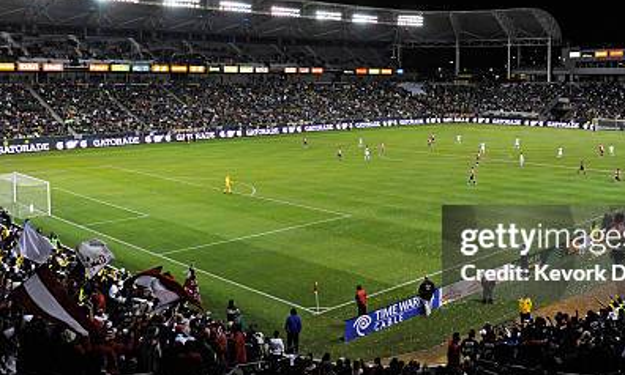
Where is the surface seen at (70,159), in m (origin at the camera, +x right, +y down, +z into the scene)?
(-17.62, -2.04, 55.84)

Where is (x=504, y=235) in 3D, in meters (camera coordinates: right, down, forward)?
(7.21, 1.81, 27.99)

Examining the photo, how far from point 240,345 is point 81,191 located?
29849 mm

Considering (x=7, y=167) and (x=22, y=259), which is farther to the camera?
(x=7, y=167)

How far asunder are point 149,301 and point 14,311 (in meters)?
3.30

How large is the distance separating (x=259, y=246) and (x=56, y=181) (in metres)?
20.7

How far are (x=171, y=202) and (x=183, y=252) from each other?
1052 cm

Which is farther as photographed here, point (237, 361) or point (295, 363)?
point (237, 361)

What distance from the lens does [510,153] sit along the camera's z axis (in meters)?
59.2

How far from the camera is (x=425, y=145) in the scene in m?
65.8

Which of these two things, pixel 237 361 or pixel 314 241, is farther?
pixel 314 241

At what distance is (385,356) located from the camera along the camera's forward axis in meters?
18.2

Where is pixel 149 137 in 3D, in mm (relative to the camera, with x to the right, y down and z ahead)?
(-14863, -4558, 69388)

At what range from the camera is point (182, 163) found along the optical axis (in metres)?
53.5

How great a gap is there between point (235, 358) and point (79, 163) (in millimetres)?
43080

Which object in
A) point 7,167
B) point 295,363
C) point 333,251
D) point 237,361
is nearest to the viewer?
point 295,363

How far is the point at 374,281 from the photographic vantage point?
2400 centimetres

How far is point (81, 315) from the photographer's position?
10.9 m

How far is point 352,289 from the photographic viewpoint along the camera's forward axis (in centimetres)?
2339

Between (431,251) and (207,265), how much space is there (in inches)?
320

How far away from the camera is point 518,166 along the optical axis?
167ft

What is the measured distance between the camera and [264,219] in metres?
33.5

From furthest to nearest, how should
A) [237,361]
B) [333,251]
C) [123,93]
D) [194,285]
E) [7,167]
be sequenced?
[123,93] → [7,167] → [333,251] → [194,285] → [237,361]
